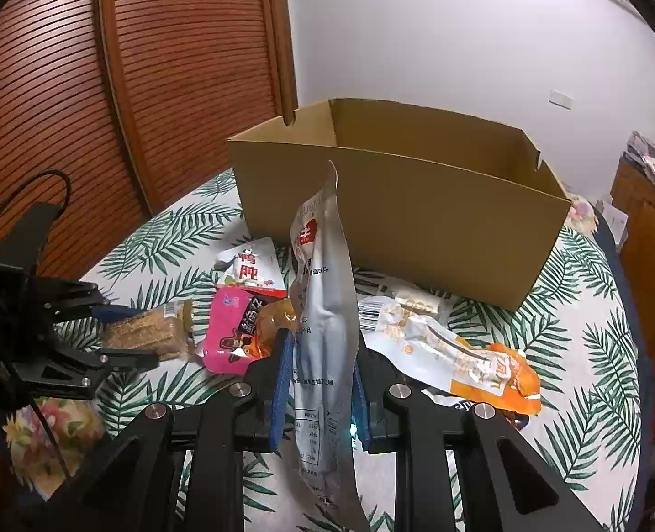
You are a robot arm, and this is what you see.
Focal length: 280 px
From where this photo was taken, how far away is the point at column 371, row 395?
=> 8.0cm
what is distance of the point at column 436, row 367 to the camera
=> 16.8cm
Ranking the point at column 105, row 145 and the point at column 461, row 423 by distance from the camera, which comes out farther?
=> the point at column 105, row 145
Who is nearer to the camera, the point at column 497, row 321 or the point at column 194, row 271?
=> the point at column 497, row 321
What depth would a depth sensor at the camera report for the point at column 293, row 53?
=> 174.8cm
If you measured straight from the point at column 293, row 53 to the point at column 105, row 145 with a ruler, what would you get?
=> 184.3cm
